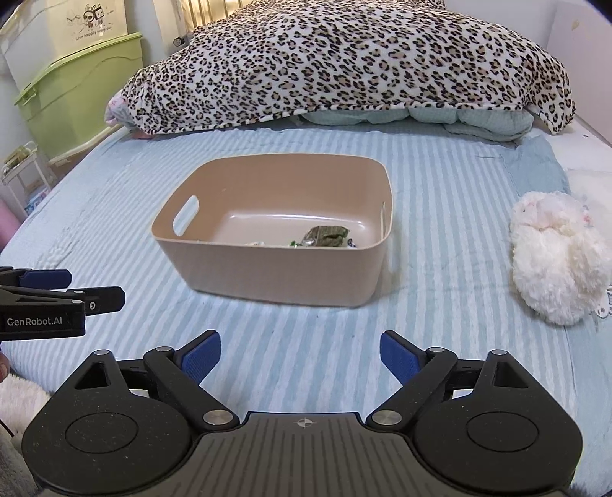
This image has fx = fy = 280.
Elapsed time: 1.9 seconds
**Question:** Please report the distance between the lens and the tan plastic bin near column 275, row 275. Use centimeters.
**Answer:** 31.6

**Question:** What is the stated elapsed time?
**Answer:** The stated elapsed time is 1.9 seconds.

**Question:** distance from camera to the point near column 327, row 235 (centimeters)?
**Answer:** 38.6

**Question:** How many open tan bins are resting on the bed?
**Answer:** There is one open tan bin on the bed.

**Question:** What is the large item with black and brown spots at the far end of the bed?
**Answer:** A leopard-print blanket.

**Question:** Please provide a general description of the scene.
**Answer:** The photo shows a bed with a striped cover, on which an open plastic bin rests with a small item inside. An animal-print blanket lies at the far end of the bed, and a fluffy white object sits to the right. Black robotic equipment is visible in the foreground and at the left edge.

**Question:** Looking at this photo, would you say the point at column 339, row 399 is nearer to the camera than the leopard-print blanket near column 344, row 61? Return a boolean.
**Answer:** True

